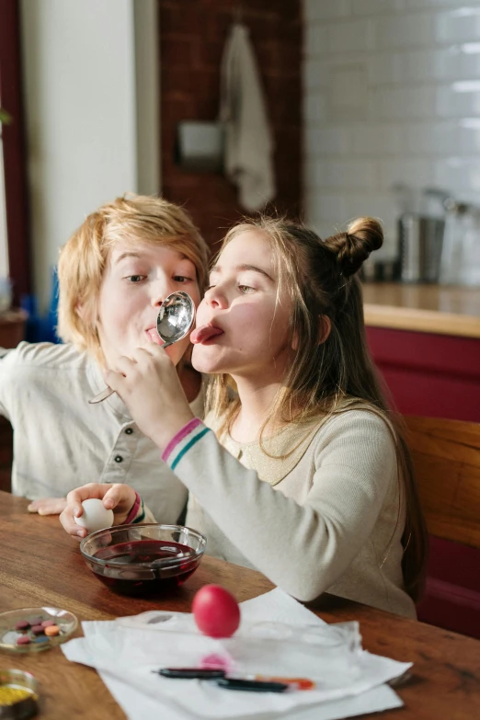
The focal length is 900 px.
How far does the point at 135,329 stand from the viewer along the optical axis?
5.03ft

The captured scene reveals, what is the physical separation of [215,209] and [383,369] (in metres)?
1.19

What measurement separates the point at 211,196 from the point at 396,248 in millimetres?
723

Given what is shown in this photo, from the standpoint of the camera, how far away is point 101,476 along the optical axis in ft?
5.27

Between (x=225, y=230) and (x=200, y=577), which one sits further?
(x=225, y=230)

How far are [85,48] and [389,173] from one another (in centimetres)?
117

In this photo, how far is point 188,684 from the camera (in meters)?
0.77

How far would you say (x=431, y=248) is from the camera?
9.89 feet

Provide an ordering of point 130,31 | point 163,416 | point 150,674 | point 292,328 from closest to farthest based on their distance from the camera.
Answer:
point 150,674 → point 163,416 → point 292,328 → point 130,31

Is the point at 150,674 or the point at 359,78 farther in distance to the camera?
the point at 359,78

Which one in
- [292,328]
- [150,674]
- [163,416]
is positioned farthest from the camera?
[292,328]

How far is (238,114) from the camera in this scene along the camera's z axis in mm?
3268

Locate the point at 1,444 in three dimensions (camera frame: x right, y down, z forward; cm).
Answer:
(-78, 28, 295)

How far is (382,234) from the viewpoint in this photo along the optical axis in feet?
4.21

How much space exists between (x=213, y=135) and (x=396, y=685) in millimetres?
2676

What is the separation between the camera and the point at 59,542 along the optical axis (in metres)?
1.19

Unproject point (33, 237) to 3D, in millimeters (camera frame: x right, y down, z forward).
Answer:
(-778, -461, 3391)

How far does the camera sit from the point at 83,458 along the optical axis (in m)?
1.65

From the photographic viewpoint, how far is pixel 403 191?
10.6 ft

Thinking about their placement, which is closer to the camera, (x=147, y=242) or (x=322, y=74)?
(x=147, y=242)

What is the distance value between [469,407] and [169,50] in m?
1.72

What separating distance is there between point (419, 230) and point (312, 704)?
95.1 inches

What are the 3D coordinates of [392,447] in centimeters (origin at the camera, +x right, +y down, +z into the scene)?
(19, 11, 111)
